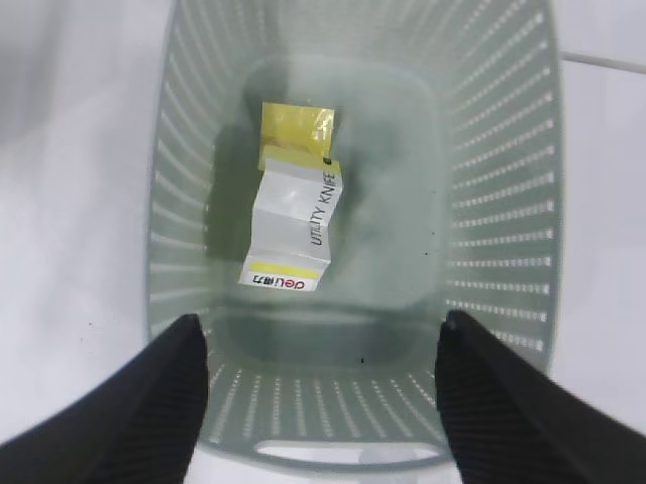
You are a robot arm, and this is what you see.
The true length of the waste paper, not its pixel size, is 9 cm.
The breadth of the waste paper is about 4 cm.
The z-distance from the camera to the waste paper is 23 cm.
